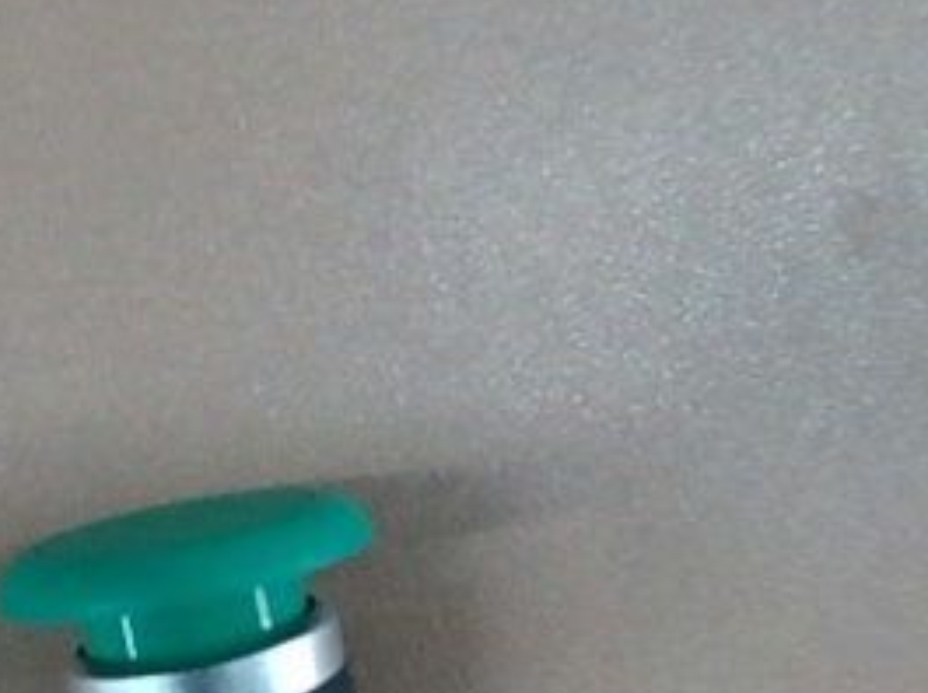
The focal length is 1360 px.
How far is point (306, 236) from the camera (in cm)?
15.7
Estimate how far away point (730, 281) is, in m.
0.155
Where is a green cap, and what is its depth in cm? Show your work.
Location: (180, 586)
Opposite edges: (2, 615), (344, 558)
Size in the image = sqrt((344 - 2)**2 + (615 - 558)**2) = 347 px
Physical size ~ 3.4 cm
Distance from the camera = focal length * physical size / size in the image = 1360 * 3.4 / 347 = 13.3 cm
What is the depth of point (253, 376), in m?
0.158
